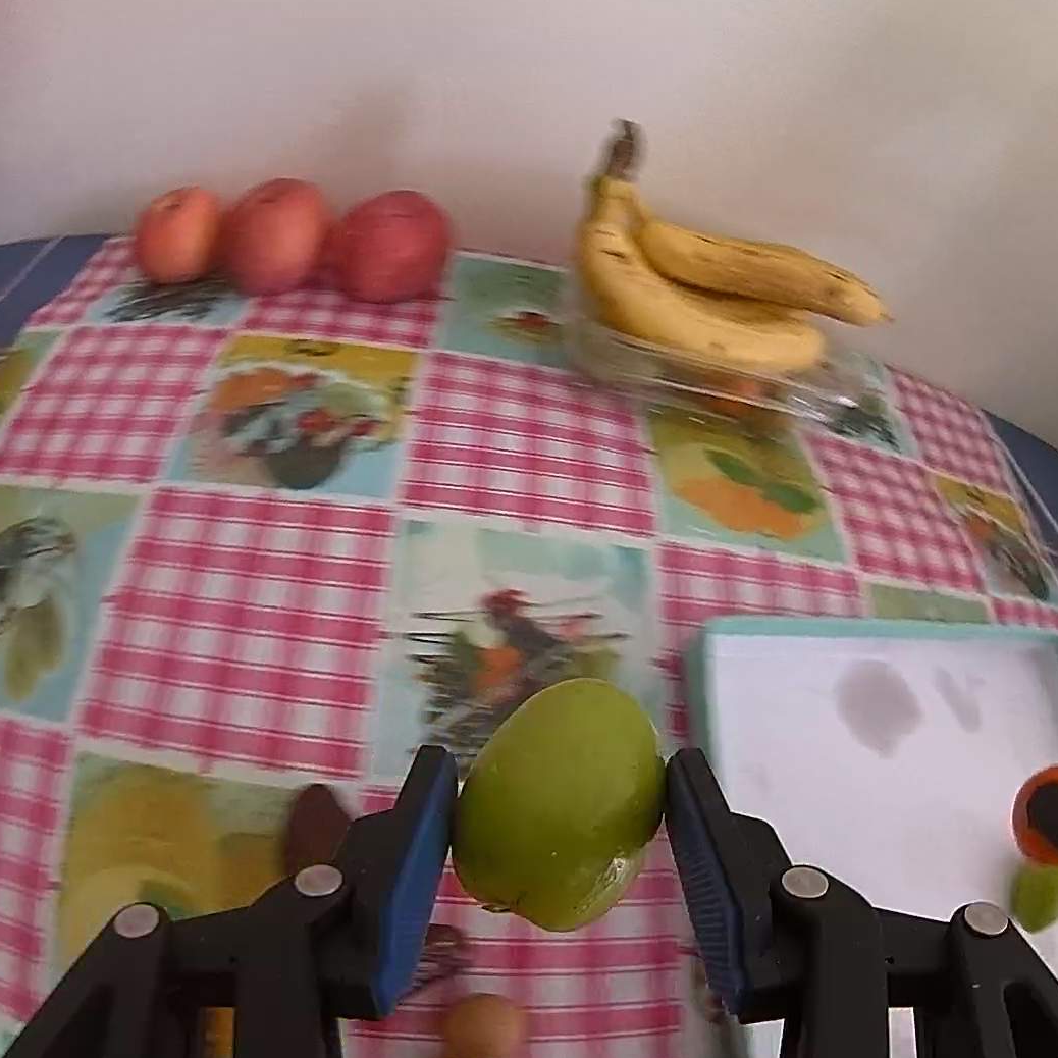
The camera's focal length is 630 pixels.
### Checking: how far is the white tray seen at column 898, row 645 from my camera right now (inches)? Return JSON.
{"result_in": 11.7}

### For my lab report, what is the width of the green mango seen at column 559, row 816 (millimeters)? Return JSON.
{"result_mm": 35}

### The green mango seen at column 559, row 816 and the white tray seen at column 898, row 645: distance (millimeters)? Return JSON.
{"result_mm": 270}

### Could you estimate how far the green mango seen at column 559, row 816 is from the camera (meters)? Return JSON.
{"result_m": 0.099}

